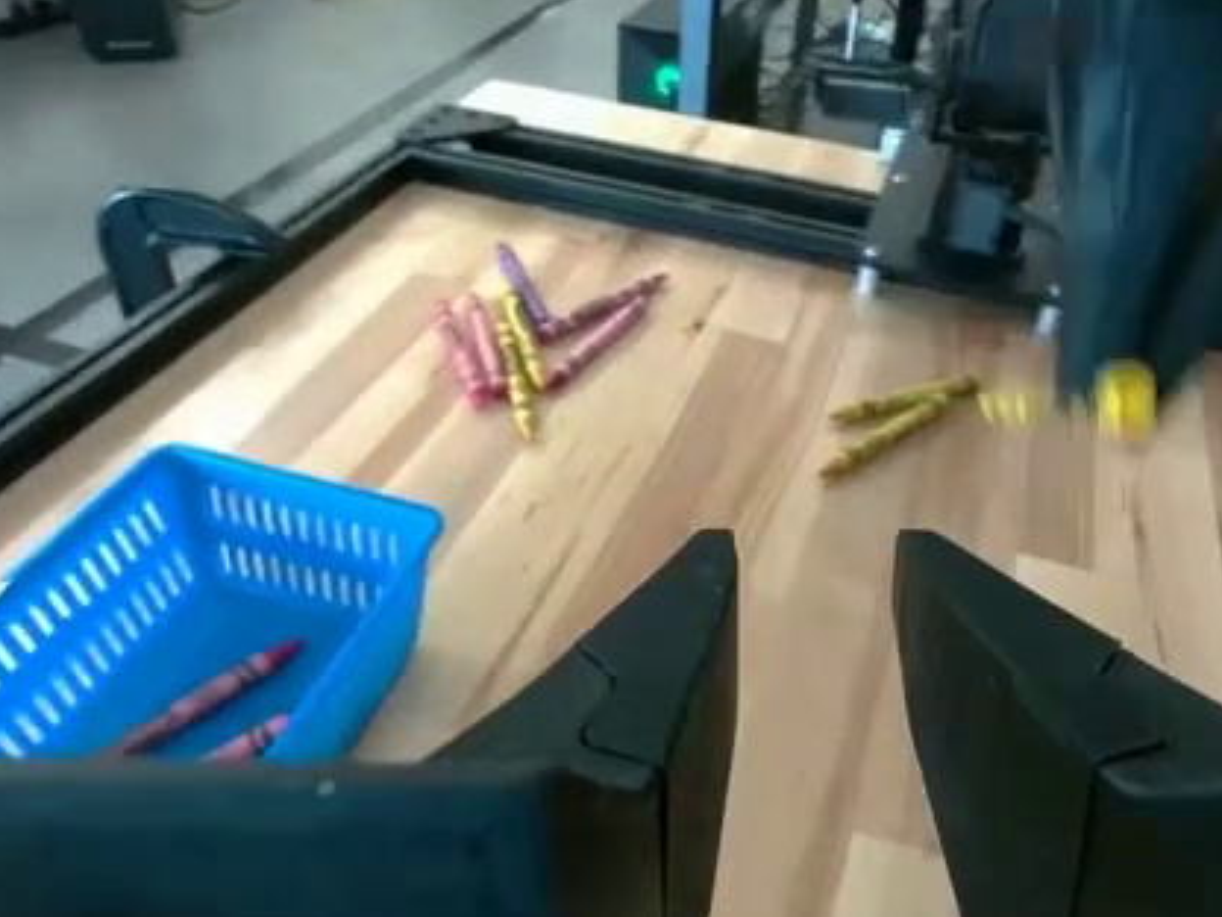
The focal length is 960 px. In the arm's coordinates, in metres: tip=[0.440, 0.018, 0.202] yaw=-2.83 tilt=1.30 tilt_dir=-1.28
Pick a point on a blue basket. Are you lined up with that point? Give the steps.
Blue basket: pixel (221, 556)
Going straight down, the gripper lands: below the image
Offset right in the image ≈ -0.192 m
Offset up in the image ≈ 0.177 m
Image right, in the arm's axes = (cos(yaw), sin(yaw)) = (cos(-2.83), sin(-2.83)) = (-0.952, -0.307)
Image up, in the arm's axes = (-sin(yaw), cos(yaw)) = (0.307, -0.952)
Move = offset right × image right + offset up × image up = -0.192 × (-0.952, -0.307) + 0.177 × (0.307, -0.952) = (0.237, -0.110) m
New position = tip + move = (0.440, 0.018) + (0.237, -0.110) = (0.677, -0.092) m
Distance to move = √(0.237² + (-0.110)²) = 0.261 m
Lined up (within 0.02 m)? 0.261 ≥ 0.02, so no
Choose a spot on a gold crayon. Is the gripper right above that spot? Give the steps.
Gold crayon: pixel (862, 410)
Going straight down, the gripper lands: below the image
Offset right in the image ≈ 0.061 m
Offset up in the image ≈ 0.306 m
Image right, in the arm's axes = (cos(yaw), sin(yaw)) = (cos(-2.83), sin(-2.83)) = (-0.952, -0.307)
Image up, in the arm's axes = (-sin(yaw), cos(yaw)) = (0.307, -0.952)
Move = offset right × image right + offset up × image up = 0.061 × (-0.952, -0.307) + 0.306 × (0.307, -0.952) = (0.036, -0.310) m
New position = tip + move = (0.440, 0.018) + (0.036, -0.310) = (0.476, -0.292) m
Distance to move = √(0.036² + (-0.310)²) = 0.312 m
Lined up (within 0.02 m)? 0.312 ≥ 0.02, so no
